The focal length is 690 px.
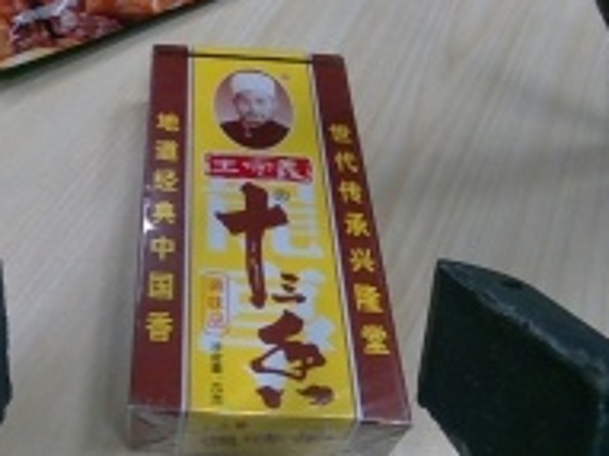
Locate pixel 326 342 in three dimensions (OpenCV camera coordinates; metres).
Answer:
(0.004, 0.025, 0.154)

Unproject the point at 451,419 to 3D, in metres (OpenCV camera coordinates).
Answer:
(0.019, 0.026, 0.099)

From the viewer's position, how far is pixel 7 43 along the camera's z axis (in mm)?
219

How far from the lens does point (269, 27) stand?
0.263 m

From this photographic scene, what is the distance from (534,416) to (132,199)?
5.56 inches

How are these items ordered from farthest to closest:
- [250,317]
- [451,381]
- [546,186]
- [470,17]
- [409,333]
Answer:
[470,17] → [546,186] → [409,333] → [250,317] → [451,381]

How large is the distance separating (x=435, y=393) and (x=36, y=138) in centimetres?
15.3

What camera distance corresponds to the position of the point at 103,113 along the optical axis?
21.8 centimetres

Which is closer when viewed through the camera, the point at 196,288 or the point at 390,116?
the point at 196,288

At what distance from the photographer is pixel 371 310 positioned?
0.162 metres

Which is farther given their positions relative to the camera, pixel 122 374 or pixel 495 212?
pixel 495 212

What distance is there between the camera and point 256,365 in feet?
0.481

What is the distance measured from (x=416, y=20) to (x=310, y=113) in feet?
0.337

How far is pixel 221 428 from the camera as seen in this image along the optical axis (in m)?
0.143

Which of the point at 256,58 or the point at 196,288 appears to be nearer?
the point at 196,288

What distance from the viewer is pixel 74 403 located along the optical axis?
0.511ft

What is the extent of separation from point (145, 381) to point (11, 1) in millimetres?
160

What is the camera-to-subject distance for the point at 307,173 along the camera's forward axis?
185 millimetres

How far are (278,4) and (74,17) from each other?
0.261 feet

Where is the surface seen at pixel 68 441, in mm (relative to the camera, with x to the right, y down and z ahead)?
(-54, 49, 150)

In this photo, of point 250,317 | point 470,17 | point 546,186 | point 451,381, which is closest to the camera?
point 451,381

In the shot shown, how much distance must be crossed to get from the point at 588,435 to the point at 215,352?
8.6 centimetres

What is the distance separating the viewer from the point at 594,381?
7.5 centimetres
